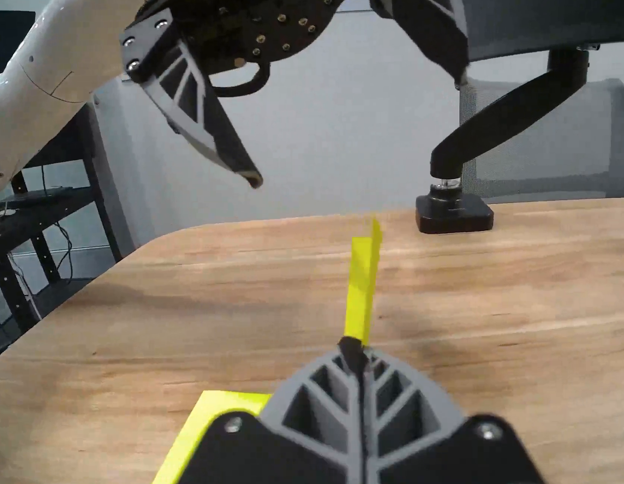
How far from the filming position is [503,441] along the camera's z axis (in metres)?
0.06

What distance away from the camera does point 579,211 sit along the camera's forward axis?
475mm

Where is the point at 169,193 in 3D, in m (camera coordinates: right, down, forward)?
(-0.739, -0.254, 1.918)

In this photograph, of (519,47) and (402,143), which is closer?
(519,47)

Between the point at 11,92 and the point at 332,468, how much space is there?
369 millimetres

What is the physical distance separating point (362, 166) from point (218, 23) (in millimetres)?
1621

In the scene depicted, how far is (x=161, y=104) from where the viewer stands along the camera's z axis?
0.447ft

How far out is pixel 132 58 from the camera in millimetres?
142

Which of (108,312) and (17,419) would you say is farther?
(108,312)

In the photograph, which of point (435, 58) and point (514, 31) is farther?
point (514, 31)

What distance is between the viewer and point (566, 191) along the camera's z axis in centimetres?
84.4

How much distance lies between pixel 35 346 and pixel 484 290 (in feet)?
1.40

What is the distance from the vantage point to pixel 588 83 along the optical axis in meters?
0.76

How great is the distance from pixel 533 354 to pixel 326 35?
165.4 centimetres

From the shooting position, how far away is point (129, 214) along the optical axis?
1.98m

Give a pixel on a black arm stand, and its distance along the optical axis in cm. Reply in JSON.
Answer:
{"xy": [508, 124], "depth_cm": 39.9}

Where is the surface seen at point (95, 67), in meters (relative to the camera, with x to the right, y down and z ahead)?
(-0.169, -0.134, 0.271)

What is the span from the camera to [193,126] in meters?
0.13
